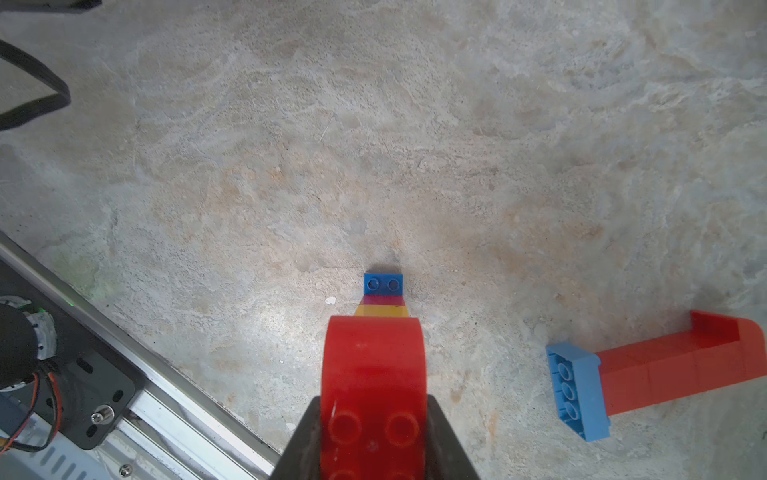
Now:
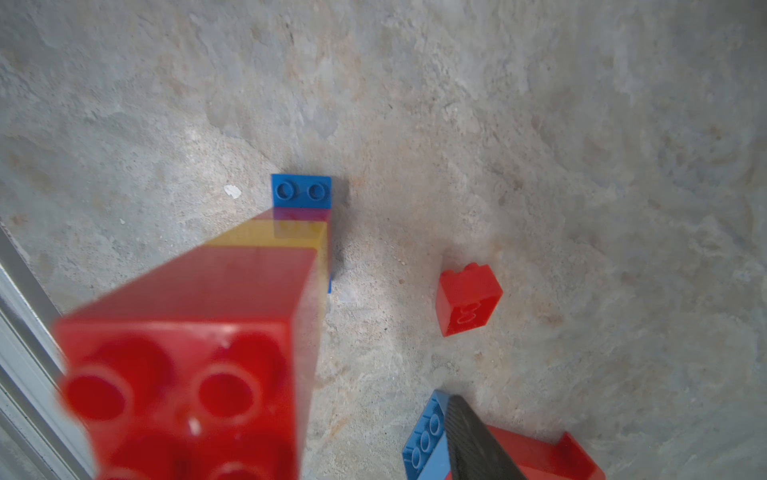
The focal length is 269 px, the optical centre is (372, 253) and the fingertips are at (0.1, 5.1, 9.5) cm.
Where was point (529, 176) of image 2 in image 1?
[497, 160]
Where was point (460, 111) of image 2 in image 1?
[428, 161]
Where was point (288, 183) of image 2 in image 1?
[374, 279]
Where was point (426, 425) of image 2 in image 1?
[559, 378]
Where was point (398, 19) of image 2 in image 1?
[365, 147]
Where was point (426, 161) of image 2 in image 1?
[427, 201]
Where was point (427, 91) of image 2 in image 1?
[402, 167]
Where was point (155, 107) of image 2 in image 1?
[271, 284]
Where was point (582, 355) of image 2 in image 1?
[644, 240]
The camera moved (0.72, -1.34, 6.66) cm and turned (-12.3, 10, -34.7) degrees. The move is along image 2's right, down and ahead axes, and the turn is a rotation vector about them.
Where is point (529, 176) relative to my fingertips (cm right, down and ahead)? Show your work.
Same point in image 1: (497, 160)
Lens distortion: small, but non-square pixels can throw off triangulation
Estimated depth ≈ 17.5 cm
Right of the camera ≈ 10.2 cm
Down from the camera ≈ -4.7 cm
Offset = (right, down, depth) - fingertips = (10.2, -4.7, 17.5) - (0.1, 5.1, 9.5) = (10.1, -9.8, 8.0) cm
Between the fingers? no
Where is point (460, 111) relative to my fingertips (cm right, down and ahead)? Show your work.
Same point in image 1: (428, 161)
Lens distortion: small
With the camera's turn undone = (428, 161) rotated by (12.3, -10, 34.7) degrees = (447, 138)
Shift in y = 138 - 111 = 27 px
Pixels from centre = 138 - 253 = -115 px
Depth = (focal length × move down - pixels from centre × move ahead) / shift = (269 × (-1.34) - (-115) × 6.66) / 27 = (-360.46 - (-765.9)) / 27 = 405.44 / 27 = 15.0 cm
Right of the camera ≈ 4.9 cm
Down from the camera ≈ -7.4 cm
Offset = (right, down, depth) - fingertips = (4.9, -7.4, 15.0) - (0.1, 5.1, 9.5) = (4.8, -12.5, 5.5) cm
Between the fingers? no
